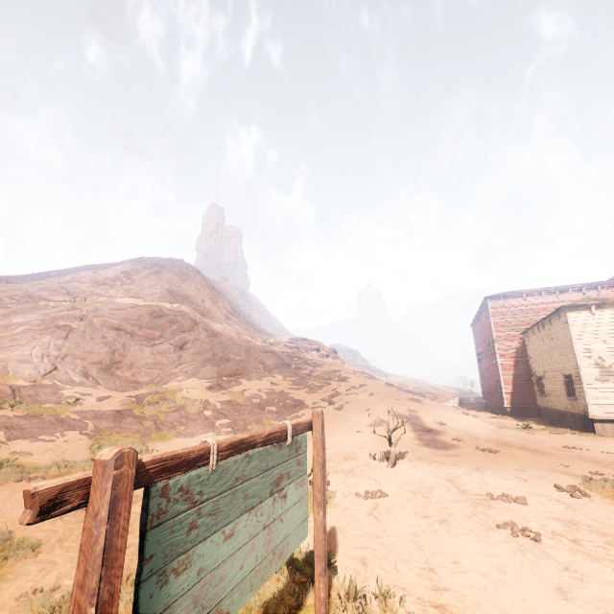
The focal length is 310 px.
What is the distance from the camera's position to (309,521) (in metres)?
6.20

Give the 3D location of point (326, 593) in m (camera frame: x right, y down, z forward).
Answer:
(0.23, 3.39, 3.63)

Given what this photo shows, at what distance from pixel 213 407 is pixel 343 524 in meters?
13.1

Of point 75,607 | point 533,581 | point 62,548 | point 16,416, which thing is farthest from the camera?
point 16,416

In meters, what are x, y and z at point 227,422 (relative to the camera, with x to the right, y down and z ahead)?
(-4.27, 6.24, 16.56)

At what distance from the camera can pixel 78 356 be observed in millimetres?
20328

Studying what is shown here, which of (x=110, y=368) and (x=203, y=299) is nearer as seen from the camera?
(x=110, y=368)

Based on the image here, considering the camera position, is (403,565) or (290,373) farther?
(290,373)

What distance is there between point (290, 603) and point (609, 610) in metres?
3.80

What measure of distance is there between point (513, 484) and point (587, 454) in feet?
20.2

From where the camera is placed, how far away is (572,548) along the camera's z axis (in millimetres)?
5043

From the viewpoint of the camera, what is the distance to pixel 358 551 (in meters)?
5.01

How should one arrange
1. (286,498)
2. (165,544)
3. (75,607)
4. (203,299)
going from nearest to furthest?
(75,607) < (165,544) < (286,498) < (203,299)

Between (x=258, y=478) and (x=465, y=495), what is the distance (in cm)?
710

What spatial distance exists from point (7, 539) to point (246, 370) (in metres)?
18.3

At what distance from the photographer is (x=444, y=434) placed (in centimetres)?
1470

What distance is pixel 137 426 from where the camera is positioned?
1483 cm

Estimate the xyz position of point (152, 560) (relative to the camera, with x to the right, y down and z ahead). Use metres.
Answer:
(-0.88, 1.44, 1.74)

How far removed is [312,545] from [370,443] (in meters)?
9.15

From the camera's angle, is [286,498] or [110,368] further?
[110,368]

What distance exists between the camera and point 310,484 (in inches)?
340

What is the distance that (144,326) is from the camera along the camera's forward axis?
25.1 metres

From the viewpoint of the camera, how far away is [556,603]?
3768mm
